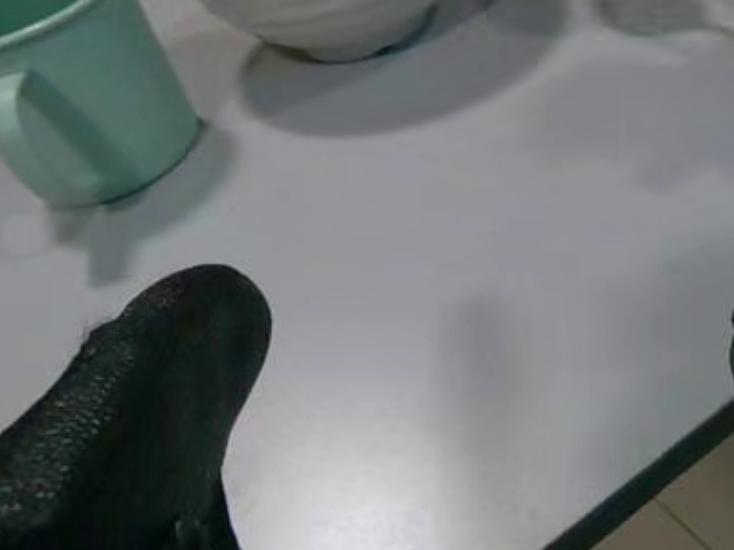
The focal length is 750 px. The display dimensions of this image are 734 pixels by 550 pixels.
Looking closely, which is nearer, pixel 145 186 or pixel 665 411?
pixel 665 411

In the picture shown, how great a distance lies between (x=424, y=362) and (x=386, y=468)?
0.112 ft

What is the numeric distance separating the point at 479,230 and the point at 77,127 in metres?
0.160

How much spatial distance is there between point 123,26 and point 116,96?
0.088ft

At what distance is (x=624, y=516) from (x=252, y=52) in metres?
0.292

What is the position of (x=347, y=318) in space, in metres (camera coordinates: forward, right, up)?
(0.239, -0.006, -0.014)

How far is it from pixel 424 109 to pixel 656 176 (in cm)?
10.4

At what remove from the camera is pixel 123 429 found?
66 mm

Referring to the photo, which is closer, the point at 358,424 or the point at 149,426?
the point at 149,426

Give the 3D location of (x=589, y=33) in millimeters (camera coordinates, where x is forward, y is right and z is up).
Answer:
(311, 96, 104)

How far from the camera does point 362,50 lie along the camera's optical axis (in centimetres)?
33.9

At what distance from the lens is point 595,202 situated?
0.242 meters

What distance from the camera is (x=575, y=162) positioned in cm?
25.9

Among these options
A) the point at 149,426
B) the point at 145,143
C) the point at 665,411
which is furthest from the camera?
the point at 145,143

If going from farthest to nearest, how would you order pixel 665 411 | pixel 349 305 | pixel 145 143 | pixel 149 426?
pixel 145 143 > pixel 349 305 > pixel 665 411 > pixel 149 426

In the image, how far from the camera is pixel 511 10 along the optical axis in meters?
0.342

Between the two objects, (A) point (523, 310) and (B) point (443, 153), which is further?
(B) point (443, 153)

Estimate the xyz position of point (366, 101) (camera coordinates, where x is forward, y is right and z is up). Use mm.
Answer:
(323, 0, 75)

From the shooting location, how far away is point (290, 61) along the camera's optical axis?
365mm

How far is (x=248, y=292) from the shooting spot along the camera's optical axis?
9.9cm

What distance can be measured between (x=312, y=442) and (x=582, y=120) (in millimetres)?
155

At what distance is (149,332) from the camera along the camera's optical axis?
0.078 m

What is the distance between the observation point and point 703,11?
298mm
